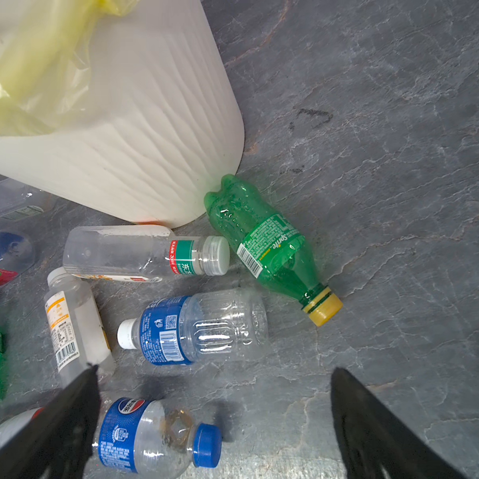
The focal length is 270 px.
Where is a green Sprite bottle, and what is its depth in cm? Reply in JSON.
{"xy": [270, 248], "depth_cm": 24.2}
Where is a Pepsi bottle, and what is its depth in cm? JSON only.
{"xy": [150, 435], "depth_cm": 25.3}
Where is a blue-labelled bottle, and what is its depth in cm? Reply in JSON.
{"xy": [191, 327], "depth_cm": 24.9}
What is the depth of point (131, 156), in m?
0.21
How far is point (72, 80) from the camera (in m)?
0.14
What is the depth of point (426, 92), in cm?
27.9
